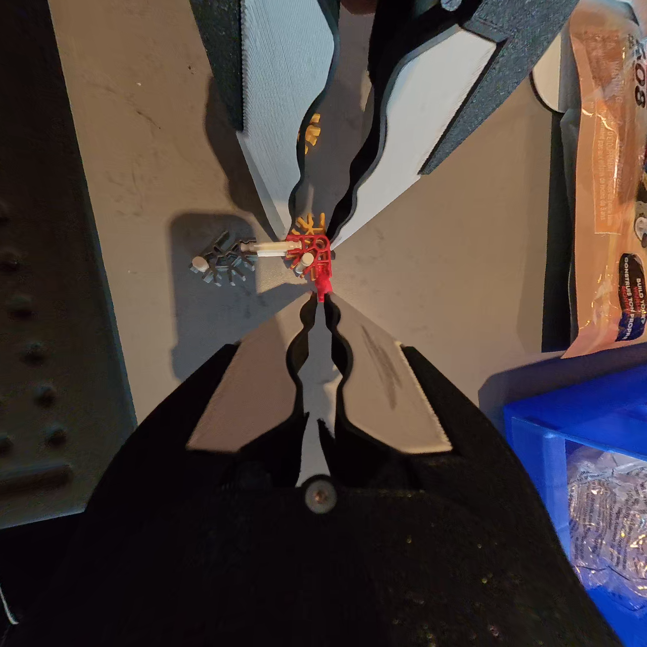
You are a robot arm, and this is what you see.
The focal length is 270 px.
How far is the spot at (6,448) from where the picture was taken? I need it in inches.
Roughly 5.3 inches

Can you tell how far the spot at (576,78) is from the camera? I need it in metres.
Roughly 0.203 metres

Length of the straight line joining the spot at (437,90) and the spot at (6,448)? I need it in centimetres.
Roughly 23.8 centimetres

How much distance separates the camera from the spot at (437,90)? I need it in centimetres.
Roughly 8.4 centimetres

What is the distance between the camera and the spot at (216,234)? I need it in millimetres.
Roughly 164 millimetres

